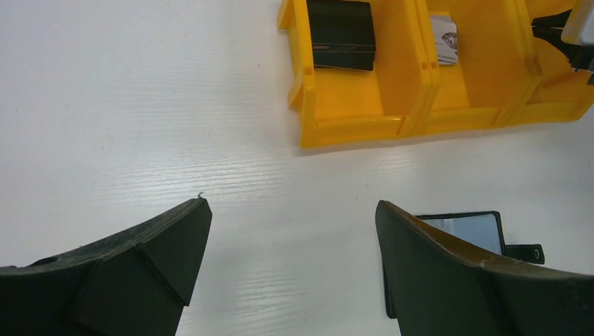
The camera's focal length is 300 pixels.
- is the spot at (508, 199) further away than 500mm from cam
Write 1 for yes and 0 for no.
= 0
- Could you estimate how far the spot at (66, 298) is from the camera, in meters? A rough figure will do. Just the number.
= 0.06
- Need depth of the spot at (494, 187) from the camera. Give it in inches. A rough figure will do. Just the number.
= 15
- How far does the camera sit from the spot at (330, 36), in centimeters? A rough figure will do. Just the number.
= 32
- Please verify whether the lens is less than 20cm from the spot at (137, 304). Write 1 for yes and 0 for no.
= 1
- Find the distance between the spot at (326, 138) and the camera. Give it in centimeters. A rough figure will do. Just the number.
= 29
